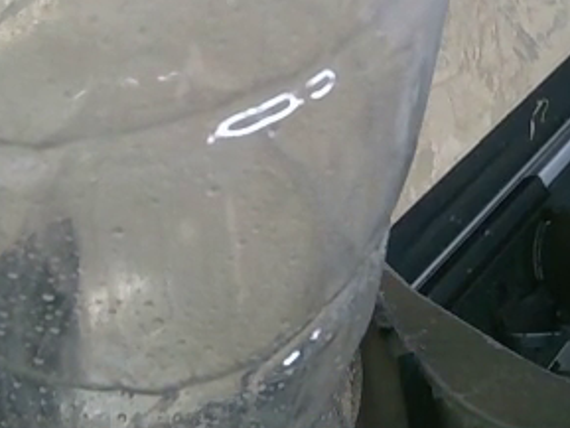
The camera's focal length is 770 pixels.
* **3D dist the point at column 454, row 66 to the point at column 486, row 379:** 39.8 cm.
* **the point at column 529, row 365 camera range:** 8.8 cm.
* **the point at column 537, row 34 camera depth:** 50.6 cm.
* **distant one of the point at column 454, row 373, the point at column 454, row 66:** The point at column 454, row 66.
